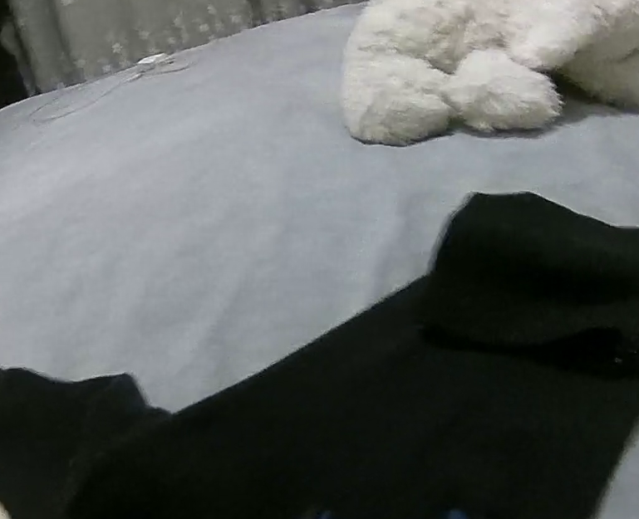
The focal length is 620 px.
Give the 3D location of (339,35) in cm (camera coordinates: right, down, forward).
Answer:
(2.3, -35.4, 93.2)

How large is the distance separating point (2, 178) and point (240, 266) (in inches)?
24.56

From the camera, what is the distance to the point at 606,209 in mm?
299

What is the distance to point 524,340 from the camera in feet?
0.664

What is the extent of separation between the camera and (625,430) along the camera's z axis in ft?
0.554

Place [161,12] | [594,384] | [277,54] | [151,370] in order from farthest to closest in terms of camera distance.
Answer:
1. [161,12]
2. [277,54]
3. [151,370]
4. [594,384]

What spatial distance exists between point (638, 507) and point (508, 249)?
0.104 meters

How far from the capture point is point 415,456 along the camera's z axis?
0.178 m

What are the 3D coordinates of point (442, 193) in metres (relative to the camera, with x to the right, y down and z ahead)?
(0.070, -0.040, 0.356)

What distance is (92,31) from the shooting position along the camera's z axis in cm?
207.9

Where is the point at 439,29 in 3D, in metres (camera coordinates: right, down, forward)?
(0.092, -0.192, 0.481)

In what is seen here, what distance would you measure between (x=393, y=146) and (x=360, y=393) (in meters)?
0.266

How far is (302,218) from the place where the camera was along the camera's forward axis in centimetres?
37.3

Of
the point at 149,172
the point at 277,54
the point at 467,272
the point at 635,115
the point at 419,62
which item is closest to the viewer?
the point at 467,272

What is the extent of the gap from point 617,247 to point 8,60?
2.194 metres

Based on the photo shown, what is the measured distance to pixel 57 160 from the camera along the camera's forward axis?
74.6 cm

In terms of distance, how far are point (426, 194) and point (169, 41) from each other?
204.2cm

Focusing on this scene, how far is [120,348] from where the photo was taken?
304 millimetres

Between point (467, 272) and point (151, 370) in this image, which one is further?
point (151, 370)

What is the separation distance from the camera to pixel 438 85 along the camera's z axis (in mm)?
442

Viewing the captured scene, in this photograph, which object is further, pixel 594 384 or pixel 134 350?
pixel 134 350

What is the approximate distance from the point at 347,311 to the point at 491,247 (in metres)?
0.079

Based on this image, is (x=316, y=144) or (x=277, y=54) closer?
(x=316, y=144)
